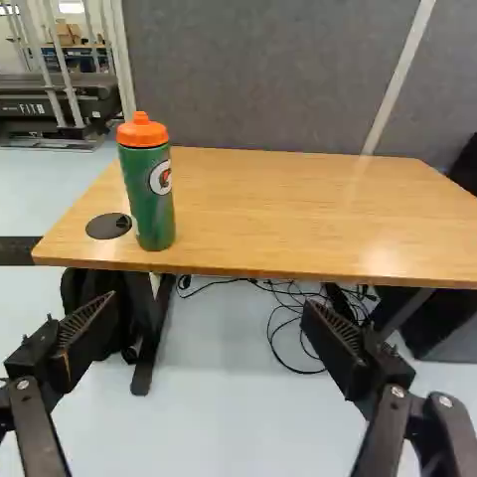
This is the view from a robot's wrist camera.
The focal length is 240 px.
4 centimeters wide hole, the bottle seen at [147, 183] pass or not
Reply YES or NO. NO
